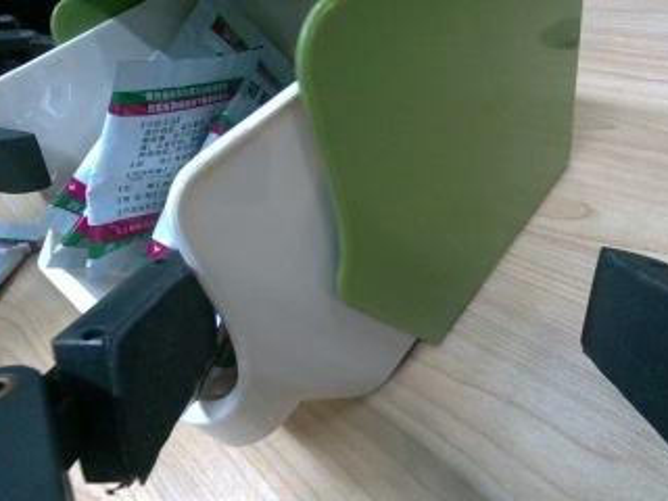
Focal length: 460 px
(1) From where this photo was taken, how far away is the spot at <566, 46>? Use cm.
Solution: 16.7 cm from the camera.
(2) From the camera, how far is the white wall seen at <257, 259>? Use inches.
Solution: 3.4 in from the camera.
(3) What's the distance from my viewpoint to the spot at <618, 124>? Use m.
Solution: Around 0.226 m.
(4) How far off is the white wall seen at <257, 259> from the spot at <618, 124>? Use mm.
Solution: That's roughly 224 mm.
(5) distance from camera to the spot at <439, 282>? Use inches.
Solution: Approximately 6.0 in.
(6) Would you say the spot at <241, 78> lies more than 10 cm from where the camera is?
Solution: yes
